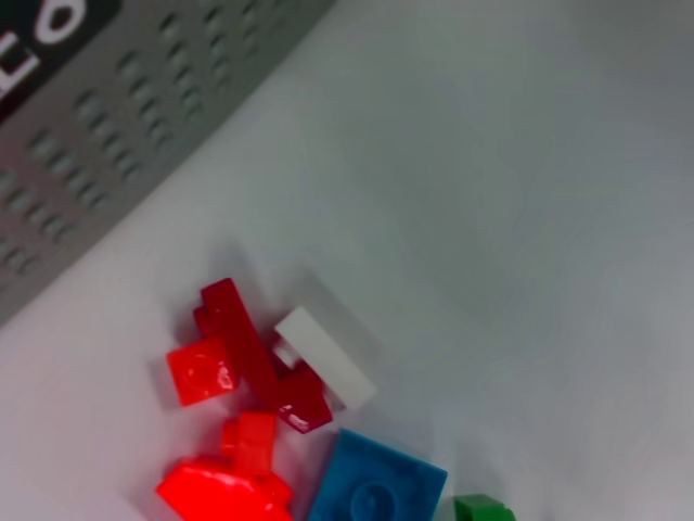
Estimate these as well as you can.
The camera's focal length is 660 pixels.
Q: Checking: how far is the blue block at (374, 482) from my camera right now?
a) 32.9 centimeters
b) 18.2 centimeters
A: b)
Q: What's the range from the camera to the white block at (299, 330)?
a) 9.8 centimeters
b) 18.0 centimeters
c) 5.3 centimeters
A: b)
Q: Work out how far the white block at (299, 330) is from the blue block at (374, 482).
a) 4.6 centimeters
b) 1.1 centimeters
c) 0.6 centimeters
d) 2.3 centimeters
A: a)
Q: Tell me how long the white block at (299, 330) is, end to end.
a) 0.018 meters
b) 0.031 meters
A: b)
